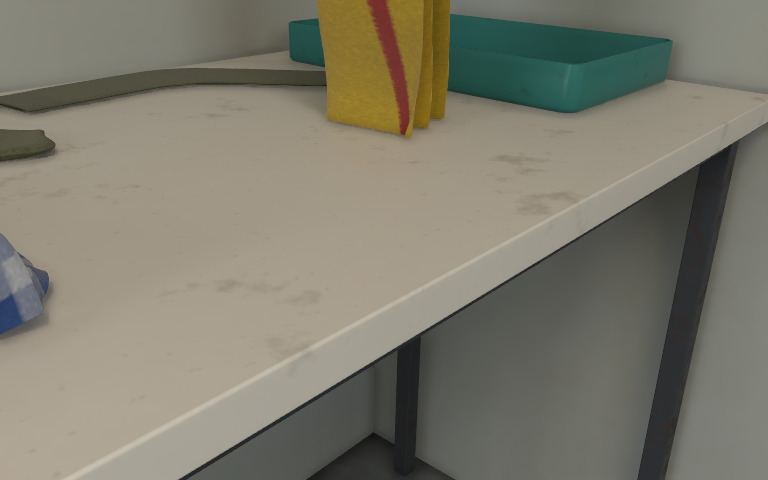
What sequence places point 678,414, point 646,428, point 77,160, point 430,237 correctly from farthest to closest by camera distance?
1. point 646,428
2. point 678,414
3. point 77,160
4. point 430,237

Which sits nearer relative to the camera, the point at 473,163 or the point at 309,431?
the point at 473,163

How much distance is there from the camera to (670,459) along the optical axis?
1.081m

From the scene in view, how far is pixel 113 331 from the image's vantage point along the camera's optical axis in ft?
1.100

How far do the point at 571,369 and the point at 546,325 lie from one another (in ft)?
0.256

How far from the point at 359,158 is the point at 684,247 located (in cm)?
51.5

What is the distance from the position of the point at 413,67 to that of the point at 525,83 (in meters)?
0.198

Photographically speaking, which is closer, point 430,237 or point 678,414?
point 430,237

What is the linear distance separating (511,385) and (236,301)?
0.949 meters

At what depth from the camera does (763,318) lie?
36.73 inches

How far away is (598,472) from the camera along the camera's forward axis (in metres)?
1.175

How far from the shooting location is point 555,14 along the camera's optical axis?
39.30 inches

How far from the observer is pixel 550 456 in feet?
4.039

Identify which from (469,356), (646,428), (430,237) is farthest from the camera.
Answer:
(469,356)

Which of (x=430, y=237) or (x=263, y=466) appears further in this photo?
(x=263, y=466)

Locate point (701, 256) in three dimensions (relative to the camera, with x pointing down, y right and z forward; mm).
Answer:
(20, 388, 901)

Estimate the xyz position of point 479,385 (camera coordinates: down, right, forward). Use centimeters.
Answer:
(25.5, 16.7, 129.1)

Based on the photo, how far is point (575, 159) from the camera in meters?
0.595

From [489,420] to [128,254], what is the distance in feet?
3.268

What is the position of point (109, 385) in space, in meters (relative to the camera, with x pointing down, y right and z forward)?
(0.059, -0.111, 0.297)

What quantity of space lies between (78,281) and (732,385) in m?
0.886

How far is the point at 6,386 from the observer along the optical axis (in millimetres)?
295

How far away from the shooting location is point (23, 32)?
782 mm
